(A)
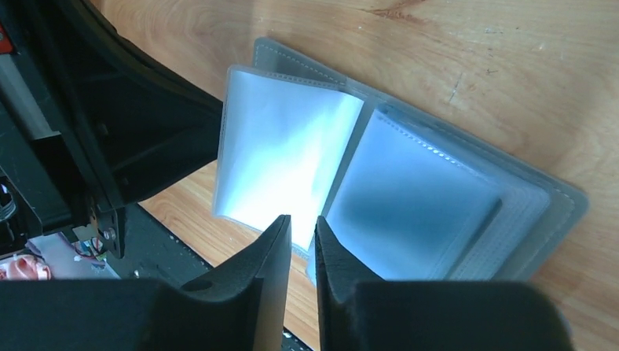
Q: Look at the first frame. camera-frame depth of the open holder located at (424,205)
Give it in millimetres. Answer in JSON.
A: {"result_mm": 134}
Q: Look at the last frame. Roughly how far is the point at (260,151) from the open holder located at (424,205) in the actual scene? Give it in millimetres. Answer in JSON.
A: {"result_mm": 80}
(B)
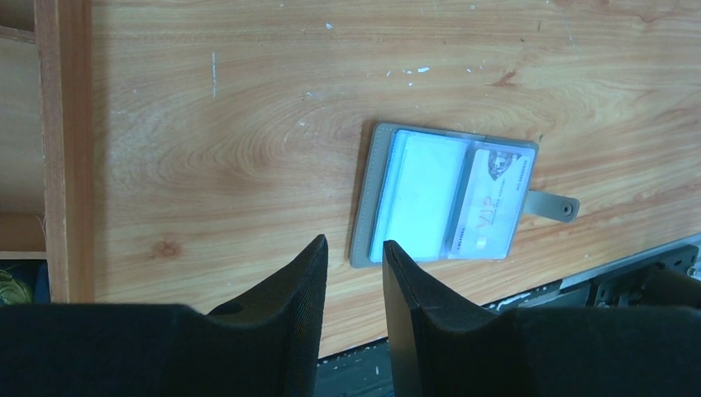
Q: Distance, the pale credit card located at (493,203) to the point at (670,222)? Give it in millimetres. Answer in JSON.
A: {"result_mm": 315}
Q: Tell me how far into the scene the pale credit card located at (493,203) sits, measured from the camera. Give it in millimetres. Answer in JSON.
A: {"result_mm": 283}
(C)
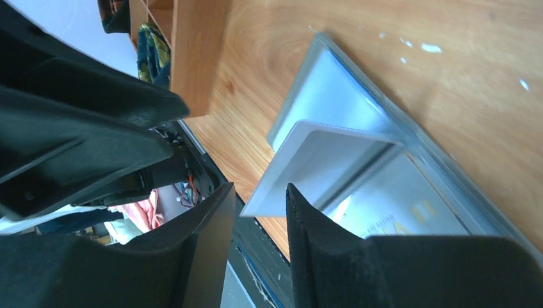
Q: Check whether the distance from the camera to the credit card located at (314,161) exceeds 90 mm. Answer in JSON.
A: {"result": true}
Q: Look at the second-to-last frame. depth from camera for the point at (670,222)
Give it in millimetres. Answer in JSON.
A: {"result_mm": 433}
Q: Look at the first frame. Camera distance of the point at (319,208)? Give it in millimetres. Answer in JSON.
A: {"result_mm": 166}
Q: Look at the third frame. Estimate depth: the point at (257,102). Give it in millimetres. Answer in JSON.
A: {"result_mm": 251}
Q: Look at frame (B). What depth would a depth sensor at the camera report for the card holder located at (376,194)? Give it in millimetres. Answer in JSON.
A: {"result_mm": 243}
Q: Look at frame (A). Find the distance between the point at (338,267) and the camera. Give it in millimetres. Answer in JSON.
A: {"result_mm": 86}
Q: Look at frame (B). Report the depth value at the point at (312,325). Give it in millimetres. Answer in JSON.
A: {"result_mm": 96}
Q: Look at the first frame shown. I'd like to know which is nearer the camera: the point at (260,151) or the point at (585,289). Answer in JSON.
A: {"result": "point at (585,289)"}
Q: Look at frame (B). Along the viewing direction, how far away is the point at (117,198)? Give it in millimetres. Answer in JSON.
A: {"result_mm": 191}
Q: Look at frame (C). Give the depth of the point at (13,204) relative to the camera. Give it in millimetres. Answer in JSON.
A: {"result_mm": 127}
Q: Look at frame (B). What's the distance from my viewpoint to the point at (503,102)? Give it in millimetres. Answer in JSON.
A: {"result_mm": 275}
